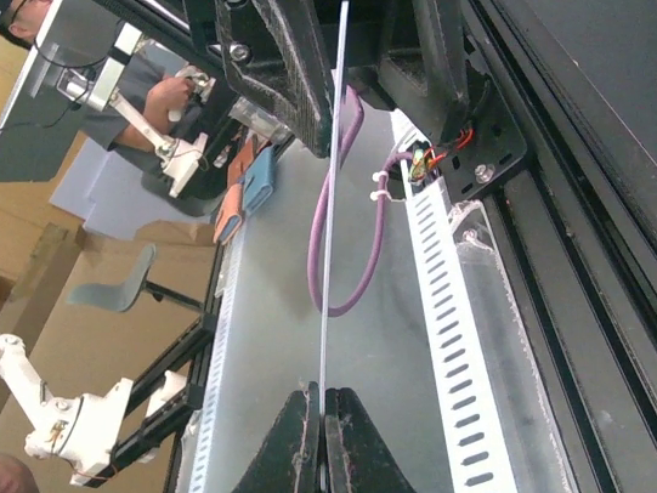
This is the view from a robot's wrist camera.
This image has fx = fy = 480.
farther from camera: the surface at column 545, row 192 or the surface at column 187, row 261? Tell me briefly. -> The farther one is the surface at column 187, row 261.
Camera-wise, the surface at column 270, row 79 or the surface at column 90, row 296, which is closer? Tell me briefly. -> That's the surface at column 270, row 79.
In this picture, how far from the camera is the surface at column 88, row 182? Tell me briefly. -> Looks like 340 centimetres.
So how far away from us is the surface at column 479, row 247 in this picture? Tell me briefly. -> 34 centimetres or so.
the depth at the surface at column 158, row 114? Tell me briefly. -> Somewhere near 131 centimetres.
Roughly how far is the surface at column 88, row 182 from the surface at column 90, row 296 in the actual scene? Tell me briefly. -> Looks like 152 centimetres.
How far from the surface at column 479, row 247 is the surface at column 545, row 192? Tell me briefly. -> 6 centimetres or so.
